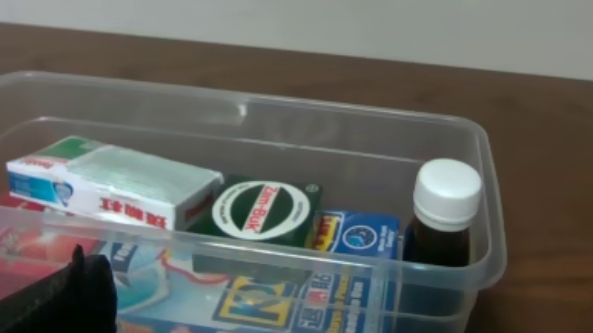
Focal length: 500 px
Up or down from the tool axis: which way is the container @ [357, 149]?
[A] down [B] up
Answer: [A] down
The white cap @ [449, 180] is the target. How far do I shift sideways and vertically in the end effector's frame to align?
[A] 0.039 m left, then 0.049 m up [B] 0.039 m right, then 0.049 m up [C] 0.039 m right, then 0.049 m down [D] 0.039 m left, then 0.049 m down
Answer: [C] 0.039 m right, then 0.049 m down
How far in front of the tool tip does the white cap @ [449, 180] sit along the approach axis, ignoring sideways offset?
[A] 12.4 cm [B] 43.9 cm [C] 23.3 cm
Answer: [A] 12.4 cm
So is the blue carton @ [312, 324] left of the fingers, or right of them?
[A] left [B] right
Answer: [A] left
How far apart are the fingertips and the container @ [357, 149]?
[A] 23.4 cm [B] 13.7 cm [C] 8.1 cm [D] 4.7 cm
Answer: [A] 23.4 cm
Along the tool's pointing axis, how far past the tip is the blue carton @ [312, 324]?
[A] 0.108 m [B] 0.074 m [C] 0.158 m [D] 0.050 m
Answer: [A] 0.108 m
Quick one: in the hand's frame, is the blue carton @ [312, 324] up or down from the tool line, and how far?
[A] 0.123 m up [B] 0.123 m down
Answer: [B] 0.123 m down
